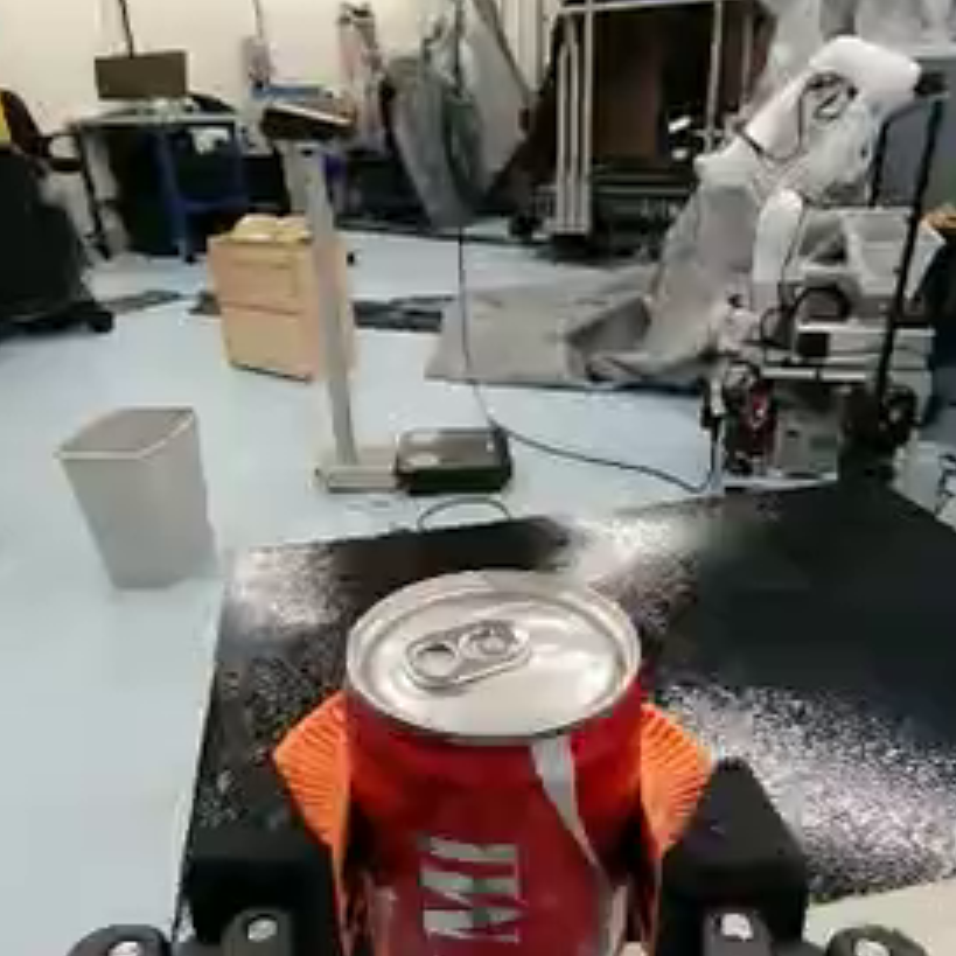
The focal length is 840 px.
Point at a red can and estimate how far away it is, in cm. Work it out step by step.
Location: (467, 639)
Opposite edges: (369, 835), (632, 835)
Apparent size = 632 - 369 = 263 px
Physical size: about 4.8 cm
Distance from the camera = focal length * physical size / apparent size = 840 * 4.8 / 263 = 15.3 cm
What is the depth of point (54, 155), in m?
6.07
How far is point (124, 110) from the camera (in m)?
5.75
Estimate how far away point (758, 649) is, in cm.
44.5
